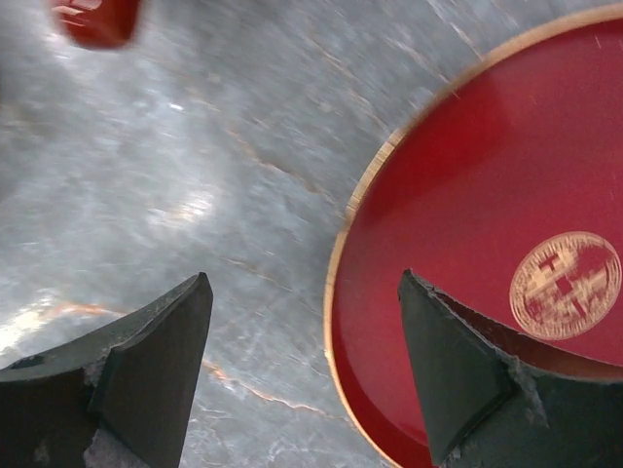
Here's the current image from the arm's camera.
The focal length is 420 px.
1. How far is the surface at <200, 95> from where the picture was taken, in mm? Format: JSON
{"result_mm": 211}
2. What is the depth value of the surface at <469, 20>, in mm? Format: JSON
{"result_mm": 209}
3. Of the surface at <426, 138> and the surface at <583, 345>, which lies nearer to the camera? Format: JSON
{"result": "surface at <426, 138>"}
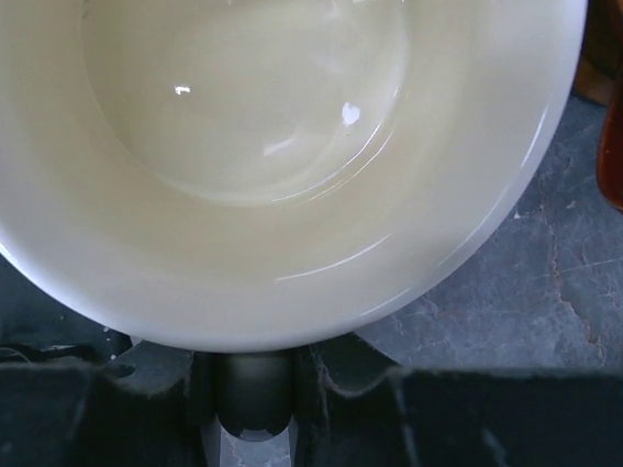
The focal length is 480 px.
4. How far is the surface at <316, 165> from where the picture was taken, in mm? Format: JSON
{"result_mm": 122}
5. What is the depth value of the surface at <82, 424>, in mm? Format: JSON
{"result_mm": 30}
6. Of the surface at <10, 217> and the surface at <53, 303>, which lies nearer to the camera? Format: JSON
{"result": "surface at <10, 217>"}
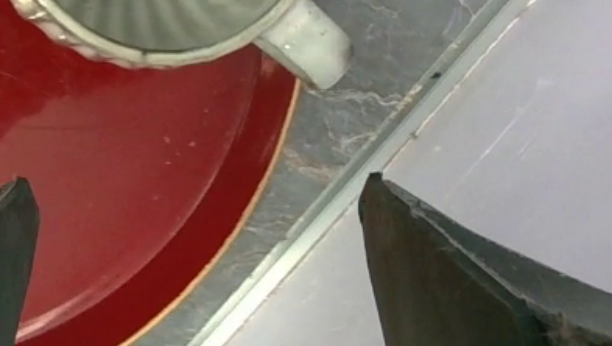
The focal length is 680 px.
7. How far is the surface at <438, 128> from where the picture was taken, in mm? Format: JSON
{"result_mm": 341}
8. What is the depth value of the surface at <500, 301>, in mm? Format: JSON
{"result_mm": 87}
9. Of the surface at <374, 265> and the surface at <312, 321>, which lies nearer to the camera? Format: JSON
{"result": "surface at <374, 265>"}
